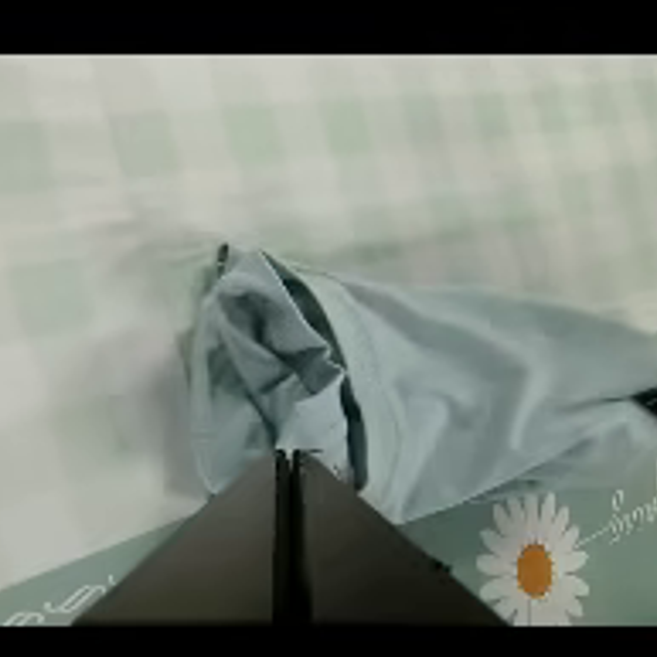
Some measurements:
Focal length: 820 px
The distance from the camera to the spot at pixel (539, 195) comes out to sixty-eight centimetres.
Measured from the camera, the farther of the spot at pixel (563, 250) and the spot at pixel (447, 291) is the spot at pixel (563, 250).
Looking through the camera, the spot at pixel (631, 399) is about sixty-nine centimetres away.
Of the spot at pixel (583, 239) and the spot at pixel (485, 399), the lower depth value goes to the spot at pixel (485, 399).
